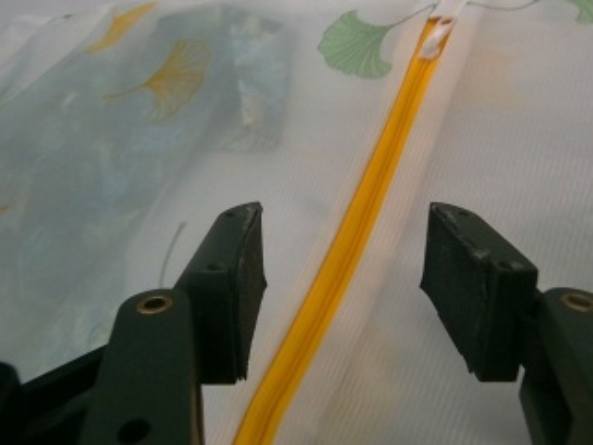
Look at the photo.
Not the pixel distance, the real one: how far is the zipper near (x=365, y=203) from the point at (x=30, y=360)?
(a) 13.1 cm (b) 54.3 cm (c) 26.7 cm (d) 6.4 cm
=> a
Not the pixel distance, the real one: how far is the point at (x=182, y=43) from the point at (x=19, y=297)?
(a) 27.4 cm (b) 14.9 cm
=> b
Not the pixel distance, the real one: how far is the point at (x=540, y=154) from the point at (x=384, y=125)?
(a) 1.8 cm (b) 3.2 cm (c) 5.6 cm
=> c
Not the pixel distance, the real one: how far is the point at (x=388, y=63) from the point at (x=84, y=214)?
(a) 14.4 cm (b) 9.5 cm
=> a
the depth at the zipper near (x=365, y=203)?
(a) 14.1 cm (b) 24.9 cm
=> a
